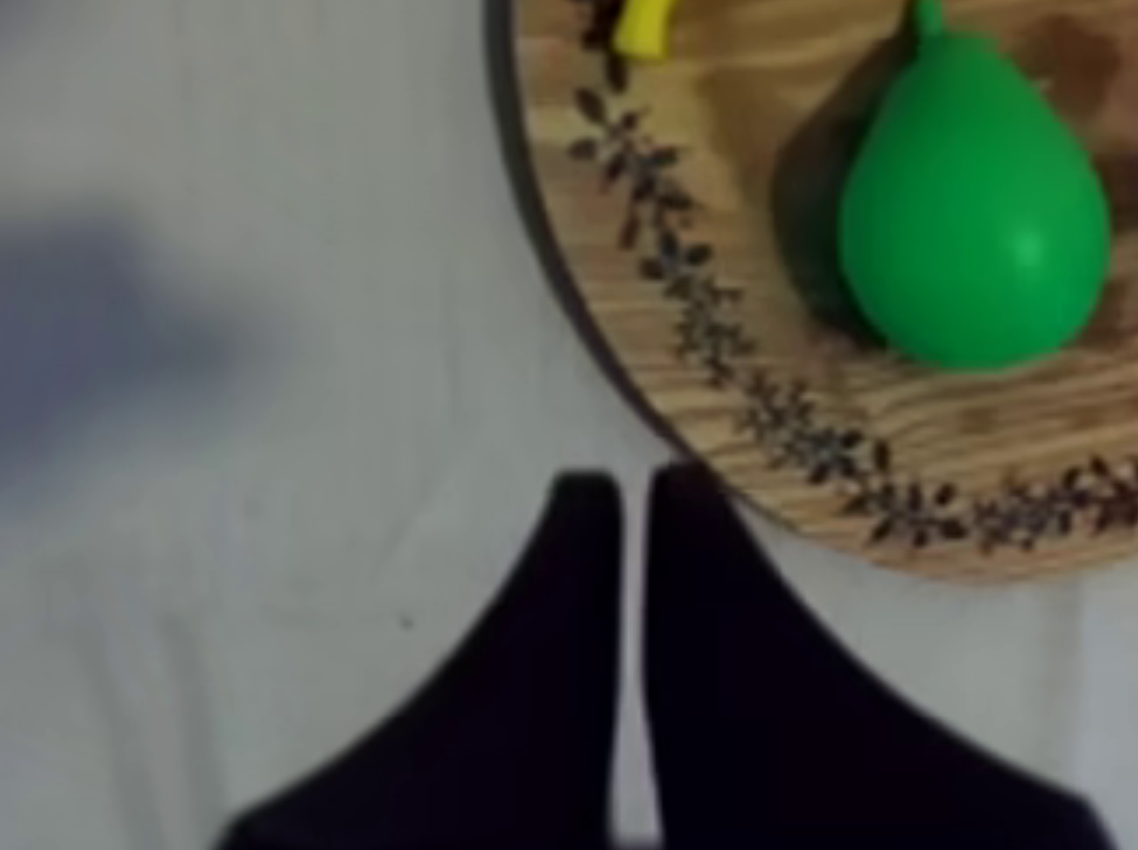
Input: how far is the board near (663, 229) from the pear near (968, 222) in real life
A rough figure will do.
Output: 8 centimetres
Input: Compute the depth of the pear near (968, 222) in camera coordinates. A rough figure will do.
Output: 32 centimetres
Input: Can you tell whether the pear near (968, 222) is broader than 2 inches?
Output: yes
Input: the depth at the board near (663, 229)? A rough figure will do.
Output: 35 centimetres
